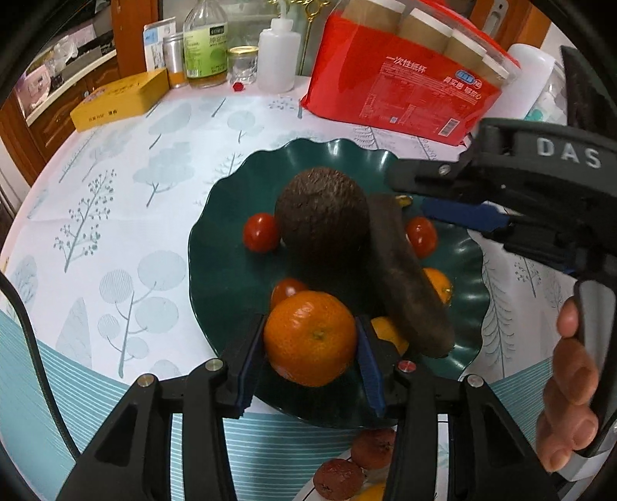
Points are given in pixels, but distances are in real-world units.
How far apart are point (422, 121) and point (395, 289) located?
0.937 ft

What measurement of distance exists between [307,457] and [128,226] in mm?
232

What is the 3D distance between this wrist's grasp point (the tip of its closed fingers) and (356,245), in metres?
0.06

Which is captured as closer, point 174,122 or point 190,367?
point 190,367

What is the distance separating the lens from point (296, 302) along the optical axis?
0.10m

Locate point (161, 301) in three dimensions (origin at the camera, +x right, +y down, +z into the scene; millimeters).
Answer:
(-105, 29, 147)

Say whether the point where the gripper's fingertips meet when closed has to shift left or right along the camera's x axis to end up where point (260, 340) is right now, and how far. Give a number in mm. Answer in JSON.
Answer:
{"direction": "left", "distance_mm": 20}

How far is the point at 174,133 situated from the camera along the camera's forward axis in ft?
0.75

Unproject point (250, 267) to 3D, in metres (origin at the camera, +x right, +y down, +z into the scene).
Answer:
(-0.040, 0.004, 0.162)

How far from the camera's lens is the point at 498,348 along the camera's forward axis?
0.17 meters

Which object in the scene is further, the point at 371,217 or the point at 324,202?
the point at 371,217

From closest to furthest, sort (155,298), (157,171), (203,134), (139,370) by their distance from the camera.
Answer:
1. (139,370)
2. (155,298)
3. (157,171)
4. (203,134)

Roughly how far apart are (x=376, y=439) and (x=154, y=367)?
5.92 inches

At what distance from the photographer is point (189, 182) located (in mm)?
197

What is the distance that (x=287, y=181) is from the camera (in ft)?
0.65

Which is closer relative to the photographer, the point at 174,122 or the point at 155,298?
the point at 155,298

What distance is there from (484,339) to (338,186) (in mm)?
196

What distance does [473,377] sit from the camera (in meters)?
0.06

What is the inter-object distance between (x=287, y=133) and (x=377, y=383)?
26.7cm

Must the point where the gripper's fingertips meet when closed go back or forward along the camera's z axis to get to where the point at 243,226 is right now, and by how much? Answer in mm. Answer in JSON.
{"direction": "forward", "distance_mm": 41}

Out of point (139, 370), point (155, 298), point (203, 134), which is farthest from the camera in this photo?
point (203, 134)

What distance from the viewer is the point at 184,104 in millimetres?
264

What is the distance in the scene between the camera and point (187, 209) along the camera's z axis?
0.603 feet

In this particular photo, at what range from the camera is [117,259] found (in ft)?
0.50

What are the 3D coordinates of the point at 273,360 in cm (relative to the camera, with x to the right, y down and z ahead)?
(-1.5, 4.3, 9.7)

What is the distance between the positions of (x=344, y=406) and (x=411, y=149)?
0.31 m

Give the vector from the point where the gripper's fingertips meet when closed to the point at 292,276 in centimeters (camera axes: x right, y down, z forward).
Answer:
(-1.0, -2.4, 3.6)
